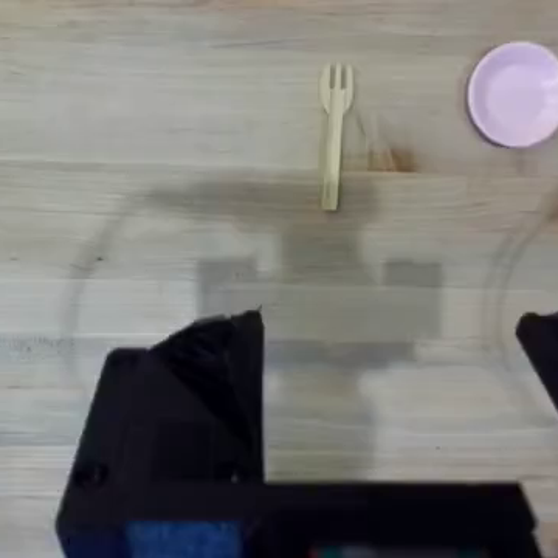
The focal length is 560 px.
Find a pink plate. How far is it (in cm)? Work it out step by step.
Position in the image: (521, 84)
Opposite edges: (519, 42), (519, 146)
Size in the image = 146 - 42 = 104 px
Real size: about 7.8 cm
Depth = focal length * real size / size in the image = 560 * 7.8 / 104 = 42.0 cm
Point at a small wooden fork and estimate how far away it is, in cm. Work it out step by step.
Position in the image: (338, 75)
Opposite edges: (337, 64), (337, 208)
Size in the image = 208 - 64 = 144 px
Real size: about 11.1 cm
Depth = focal length * real size / size in the image = 560 * 11.1 / 144 = 43.2 cm
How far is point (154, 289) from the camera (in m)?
0.453
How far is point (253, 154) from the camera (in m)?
0.445
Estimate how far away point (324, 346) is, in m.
0.460
